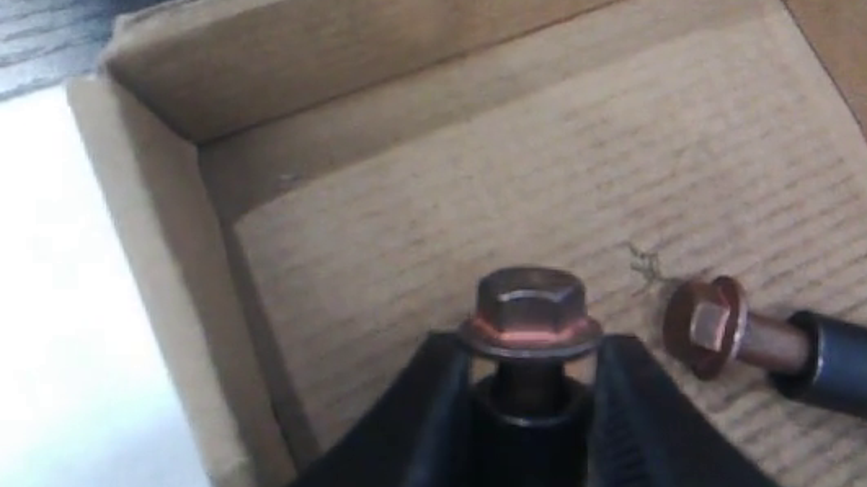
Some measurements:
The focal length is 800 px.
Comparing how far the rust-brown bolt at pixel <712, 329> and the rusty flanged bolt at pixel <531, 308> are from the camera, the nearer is the rusty flanged bolt.
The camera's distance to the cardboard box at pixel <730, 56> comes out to 19 cm.
